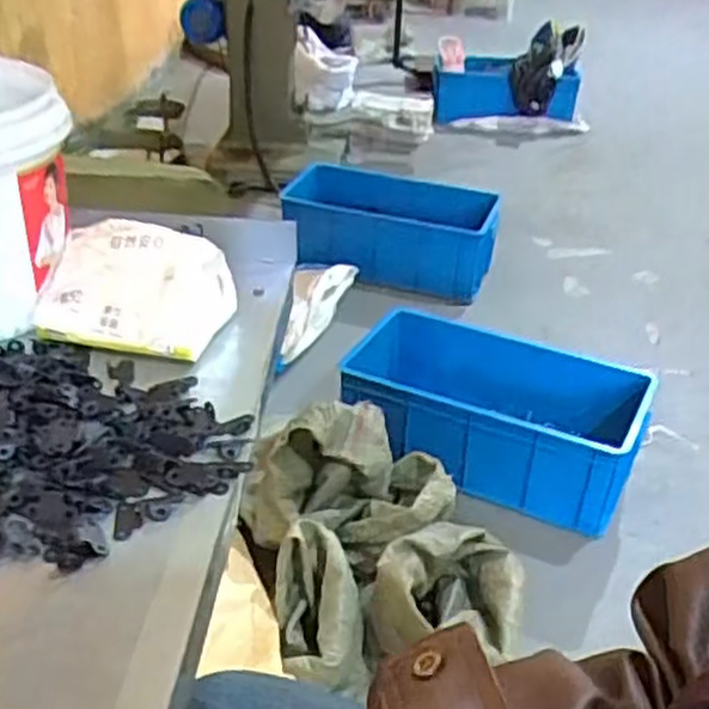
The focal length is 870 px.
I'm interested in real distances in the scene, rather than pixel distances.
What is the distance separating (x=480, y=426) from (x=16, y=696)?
1320 mm

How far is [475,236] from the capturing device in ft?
8.116

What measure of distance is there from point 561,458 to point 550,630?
0.325m

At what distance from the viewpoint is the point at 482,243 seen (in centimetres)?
247.8

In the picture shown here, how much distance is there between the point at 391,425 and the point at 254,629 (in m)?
0.487

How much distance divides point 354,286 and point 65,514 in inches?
76.05

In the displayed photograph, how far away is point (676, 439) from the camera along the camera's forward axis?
6.384 feet

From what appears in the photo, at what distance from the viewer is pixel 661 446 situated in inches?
75.61

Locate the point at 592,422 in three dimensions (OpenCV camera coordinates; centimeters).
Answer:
(50.5, 14.5, 181.9)

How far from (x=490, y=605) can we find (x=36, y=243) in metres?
0.961

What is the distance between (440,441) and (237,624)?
1.769ft

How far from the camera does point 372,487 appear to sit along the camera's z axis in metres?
1.522

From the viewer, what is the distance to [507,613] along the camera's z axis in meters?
1.313

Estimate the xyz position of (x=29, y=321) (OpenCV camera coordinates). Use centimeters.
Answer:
(-23.0, -2.3, 62.4)

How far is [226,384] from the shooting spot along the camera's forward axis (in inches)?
23.40

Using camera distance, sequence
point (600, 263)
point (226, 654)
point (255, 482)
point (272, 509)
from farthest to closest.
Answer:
point (600, 263) → point (255, 482) → point (272, 509) → point (226, 654)

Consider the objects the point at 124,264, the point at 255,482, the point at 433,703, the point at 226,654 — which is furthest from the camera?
the point at 255,482

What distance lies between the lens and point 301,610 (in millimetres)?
1334

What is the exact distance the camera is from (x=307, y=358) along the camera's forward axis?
211.0 cm

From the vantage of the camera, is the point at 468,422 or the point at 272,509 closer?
the point at 272,509

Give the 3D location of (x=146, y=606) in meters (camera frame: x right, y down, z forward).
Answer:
(-0.104, 0.126, 0.424)

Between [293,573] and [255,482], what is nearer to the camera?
[293,573]

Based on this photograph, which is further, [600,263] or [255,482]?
[600,263]
